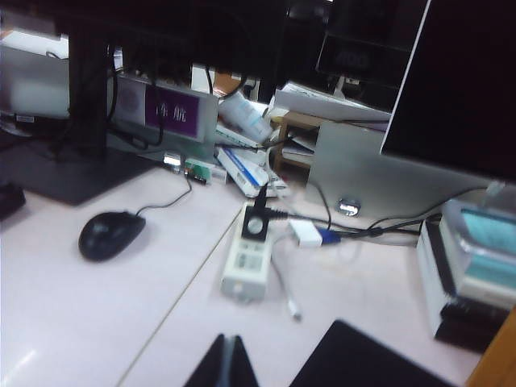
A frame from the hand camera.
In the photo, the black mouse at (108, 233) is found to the left of the gripper.
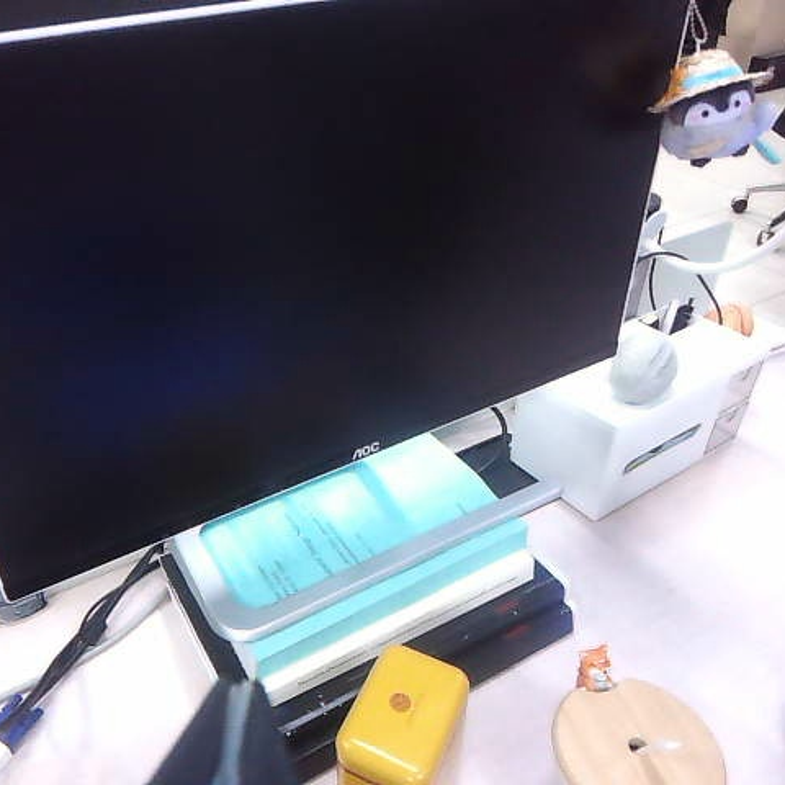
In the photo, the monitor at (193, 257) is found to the left of the gripper.
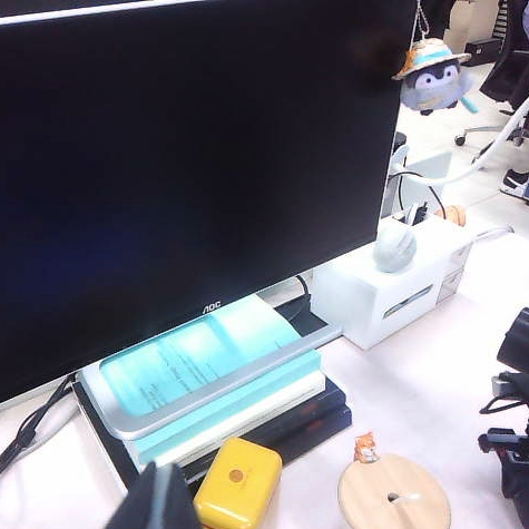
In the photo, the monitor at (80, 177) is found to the left of the gripper.
